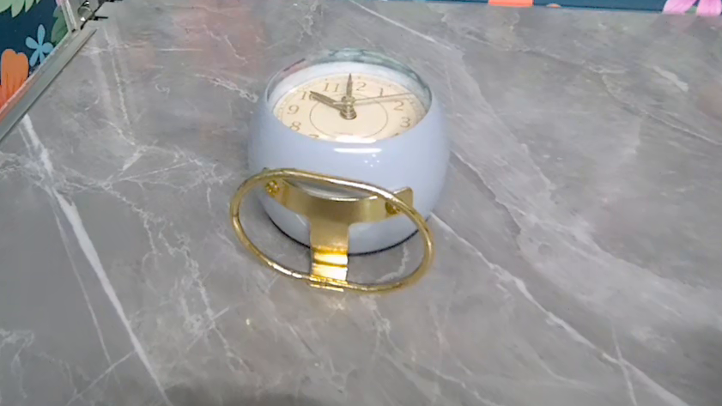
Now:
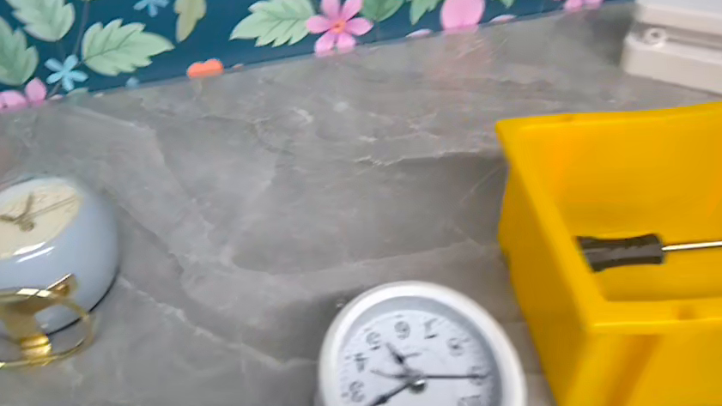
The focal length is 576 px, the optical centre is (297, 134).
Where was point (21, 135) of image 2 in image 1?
[302, 21]
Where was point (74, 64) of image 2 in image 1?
out of view
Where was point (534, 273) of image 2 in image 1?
out of view
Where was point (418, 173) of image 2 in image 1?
out of view
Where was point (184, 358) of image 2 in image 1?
[535, 350]
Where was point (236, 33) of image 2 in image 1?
out of view
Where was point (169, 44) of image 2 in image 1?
out of view
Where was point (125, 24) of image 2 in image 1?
out of view
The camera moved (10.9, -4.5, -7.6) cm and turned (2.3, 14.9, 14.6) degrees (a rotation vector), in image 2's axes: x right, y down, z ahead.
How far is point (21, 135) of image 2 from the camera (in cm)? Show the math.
Match in image 1: (302, 21)
Lens distortion: small, but non-square pixels can throw off triangulation
Estimated depth ≈ 48.0 cm
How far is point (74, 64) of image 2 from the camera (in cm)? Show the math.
Match in image 1: out of view, so can't triangulate
Estimated depth ≈ 53.3 cm
